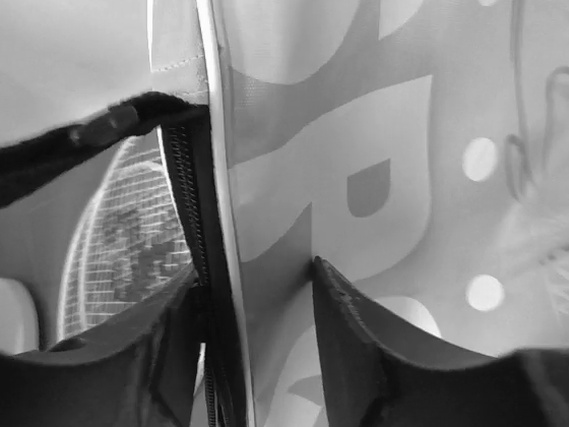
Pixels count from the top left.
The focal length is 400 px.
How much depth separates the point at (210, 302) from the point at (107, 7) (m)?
0.228 m
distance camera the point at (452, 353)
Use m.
0.068 m
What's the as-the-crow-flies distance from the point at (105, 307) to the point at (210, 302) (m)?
0.288 m
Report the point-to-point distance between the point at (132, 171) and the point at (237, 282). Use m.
0.308 m
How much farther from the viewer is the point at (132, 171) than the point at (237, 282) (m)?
0.270 m
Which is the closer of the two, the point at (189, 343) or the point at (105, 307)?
The point at (189, 343)
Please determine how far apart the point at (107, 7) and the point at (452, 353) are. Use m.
0.387 m
